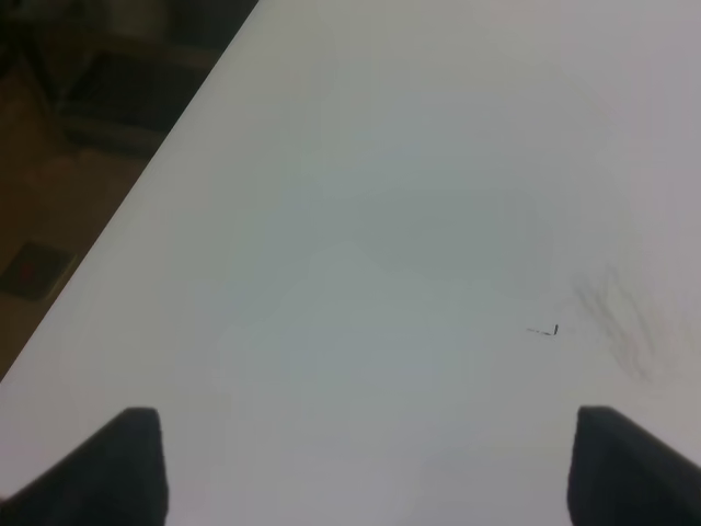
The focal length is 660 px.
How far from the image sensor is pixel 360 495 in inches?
14.68

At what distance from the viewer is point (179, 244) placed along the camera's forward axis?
0.473 m

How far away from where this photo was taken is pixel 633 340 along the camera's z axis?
1.353 feet

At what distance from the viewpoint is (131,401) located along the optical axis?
0.409 meters

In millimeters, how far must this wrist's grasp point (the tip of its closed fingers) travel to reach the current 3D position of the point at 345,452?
274

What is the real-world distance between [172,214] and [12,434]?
0.179 metres

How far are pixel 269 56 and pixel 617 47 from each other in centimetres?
29.1

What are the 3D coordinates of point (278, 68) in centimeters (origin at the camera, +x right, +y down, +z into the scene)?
(-6.6, -17.0, 57.1)

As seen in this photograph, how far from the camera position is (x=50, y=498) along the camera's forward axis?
0.088 meters

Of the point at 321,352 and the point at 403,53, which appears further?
the point at 403,53

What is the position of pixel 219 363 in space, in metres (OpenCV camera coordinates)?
(-0.086, 0.061, 0.421)

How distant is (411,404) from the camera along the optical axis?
1.312 ft

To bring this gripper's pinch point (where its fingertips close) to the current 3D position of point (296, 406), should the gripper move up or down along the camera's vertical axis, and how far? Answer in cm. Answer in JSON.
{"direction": "down", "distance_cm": 5.4}

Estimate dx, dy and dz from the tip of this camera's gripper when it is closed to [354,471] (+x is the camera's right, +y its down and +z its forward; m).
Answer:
(-0.004, 0.087, 0.257)

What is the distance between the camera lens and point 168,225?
48.4 cm

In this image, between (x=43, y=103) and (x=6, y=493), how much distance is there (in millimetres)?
1480

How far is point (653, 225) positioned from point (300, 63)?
31.2cm

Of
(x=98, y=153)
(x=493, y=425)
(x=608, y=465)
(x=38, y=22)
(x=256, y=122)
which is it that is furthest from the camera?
(x=38, y=22)

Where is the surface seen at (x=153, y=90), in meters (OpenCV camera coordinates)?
(-0.499, -0.436, 1.652)

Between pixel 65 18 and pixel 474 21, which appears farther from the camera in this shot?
pixel 65 18

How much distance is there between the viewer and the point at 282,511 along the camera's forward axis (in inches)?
14.58

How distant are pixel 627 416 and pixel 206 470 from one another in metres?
0.245

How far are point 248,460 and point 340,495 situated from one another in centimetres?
5.7

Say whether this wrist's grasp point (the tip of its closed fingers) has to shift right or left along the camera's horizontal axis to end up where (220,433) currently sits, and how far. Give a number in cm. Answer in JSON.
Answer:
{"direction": "left", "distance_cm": 8.4}

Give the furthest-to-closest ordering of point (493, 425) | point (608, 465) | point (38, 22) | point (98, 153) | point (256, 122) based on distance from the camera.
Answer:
point (38, 22) → point (98, 153) → point (256, 122) → point (493, 425) → point (608, 465)

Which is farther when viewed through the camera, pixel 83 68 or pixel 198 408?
pixel 83 68

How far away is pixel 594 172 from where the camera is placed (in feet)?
1.586
